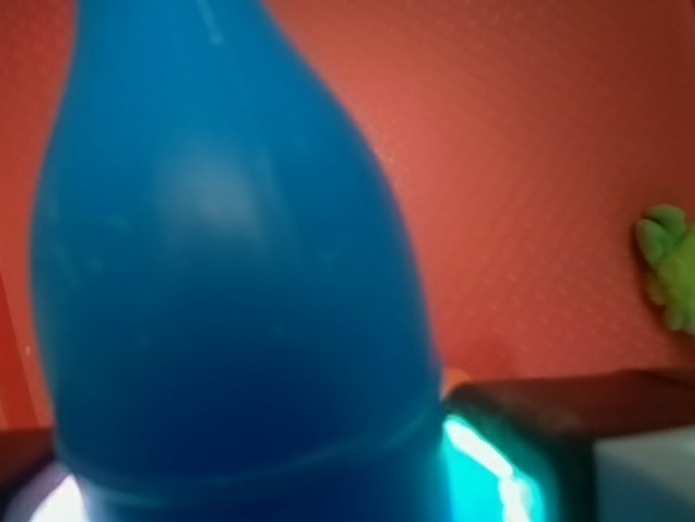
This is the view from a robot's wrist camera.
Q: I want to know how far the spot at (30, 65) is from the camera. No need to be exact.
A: ~229 mm
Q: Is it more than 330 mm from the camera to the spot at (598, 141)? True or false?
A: false
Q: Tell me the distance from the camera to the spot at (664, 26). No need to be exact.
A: ~263 mm
